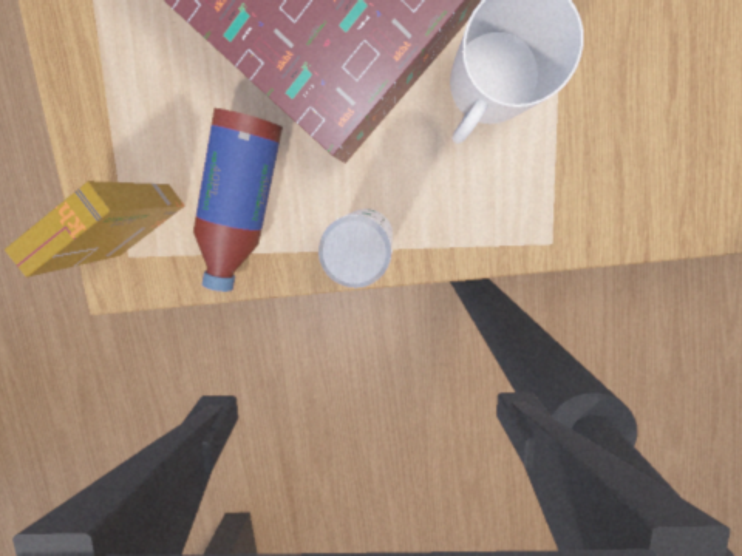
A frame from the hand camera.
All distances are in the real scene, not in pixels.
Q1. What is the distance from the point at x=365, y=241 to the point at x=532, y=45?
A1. Approximately 9.7 inches

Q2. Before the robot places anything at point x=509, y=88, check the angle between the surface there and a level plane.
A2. Approximately 0 degrees

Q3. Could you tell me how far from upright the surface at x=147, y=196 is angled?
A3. Approximately 0 degrees

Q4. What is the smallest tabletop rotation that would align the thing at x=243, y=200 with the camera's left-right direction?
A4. Approximately 76 degrees

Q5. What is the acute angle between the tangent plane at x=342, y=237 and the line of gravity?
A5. Approximately 90 degrees

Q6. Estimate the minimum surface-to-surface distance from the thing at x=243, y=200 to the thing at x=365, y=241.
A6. Approximately 2.8 inches

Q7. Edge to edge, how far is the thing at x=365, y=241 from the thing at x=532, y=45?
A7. Approximately 3.5 inches

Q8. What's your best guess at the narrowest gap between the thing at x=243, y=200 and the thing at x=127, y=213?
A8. Approximately 1.1 inches

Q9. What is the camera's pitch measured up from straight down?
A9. Approximately 11 degrees

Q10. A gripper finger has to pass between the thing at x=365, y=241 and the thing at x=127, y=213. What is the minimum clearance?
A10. Approximately 6.4 inches

